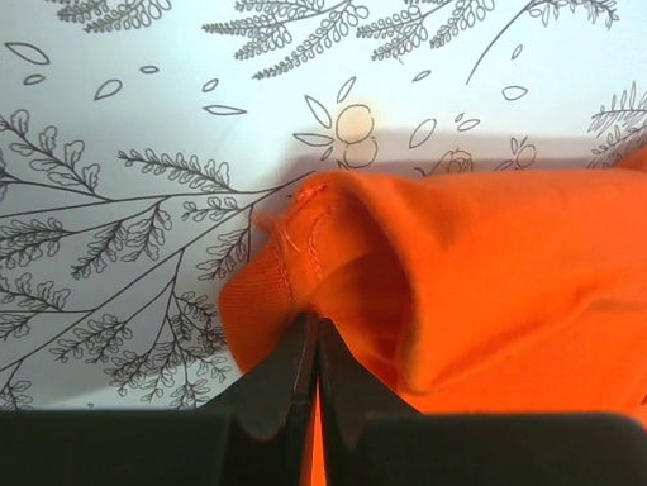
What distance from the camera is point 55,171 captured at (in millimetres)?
101

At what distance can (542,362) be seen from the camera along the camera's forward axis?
0.21 m

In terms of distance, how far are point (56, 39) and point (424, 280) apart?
0.325 ft

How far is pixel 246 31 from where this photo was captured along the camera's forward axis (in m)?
0.10

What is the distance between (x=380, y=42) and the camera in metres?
0.12

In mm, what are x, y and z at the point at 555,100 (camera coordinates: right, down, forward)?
(69, -42, 150)

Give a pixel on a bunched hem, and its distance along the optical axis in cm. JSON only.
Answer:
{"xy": [303, 262], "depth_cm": 12.9}

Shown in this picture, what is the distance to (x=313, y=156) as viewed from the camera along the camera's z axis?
12.5cm

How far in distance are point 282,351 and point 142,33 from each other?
0.07 metres

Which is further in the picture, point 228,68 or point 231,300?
point 231,300

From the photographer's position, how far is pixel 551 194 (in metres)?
0.15

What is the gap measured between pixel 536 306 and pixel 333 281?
0.268 feet

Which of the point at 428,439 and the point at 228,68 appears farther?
the point at 228,68

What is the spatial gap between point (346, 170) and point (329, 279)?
0.098ft

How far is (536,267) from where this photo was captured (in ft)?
0.52

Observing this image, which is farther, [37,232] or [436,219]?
[436,219]

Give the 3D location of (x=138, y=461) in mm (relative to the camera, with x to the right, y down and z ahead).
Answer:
(-12, 14, 31)

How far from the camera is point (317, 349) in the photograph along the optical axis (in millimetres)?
115
